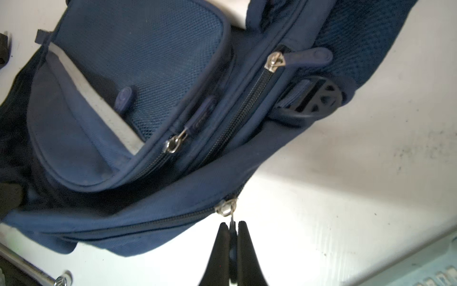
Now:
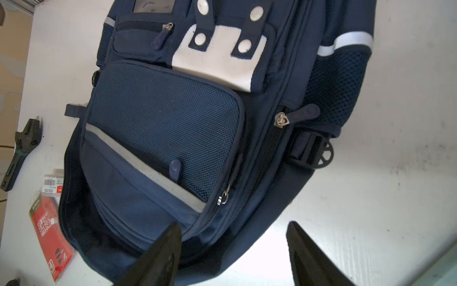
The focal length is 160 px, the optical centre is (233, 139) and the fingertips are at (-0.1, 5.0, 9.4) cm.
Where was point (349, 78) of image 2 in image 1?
[380, 25]
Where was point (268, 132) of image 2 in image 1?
[256, 75]
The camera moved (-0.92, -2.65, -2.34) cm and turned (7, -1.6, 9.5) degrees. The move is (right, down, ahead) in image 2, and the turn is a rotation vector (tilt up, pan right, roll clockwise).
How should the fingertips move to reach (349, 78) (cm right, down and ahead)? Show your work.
Match in image 1: (380, 25)
Lens distortion: small
Without the rotation = (380, 25) rotated by (-7, 1.6, -9.5) degrees = (357, 29)
Parallax in y = 29 - 78 = -49 px
Pixels from centre = 29 - 139 = -110 px
Depth = (focal length * move down - pixels from centre * move ahead) / parallax = (160 * (-2.65) - (-110) * (-2.34)) / (-49) = (-424 - 257.4) / (-49) = -681.4 / (-49) = 13.9 cm
Right of the camera ≈ 10.1 cm
Down from the camera ≈ -4.9 cm
Offset = (right, down, depth) - fingertips = (10.1, -4.9, 13.9) - (-0.1, 5.0, 9.4) = (10.2, -9.9, 4.5) cm
Would the fingertips close on that exact spot? no
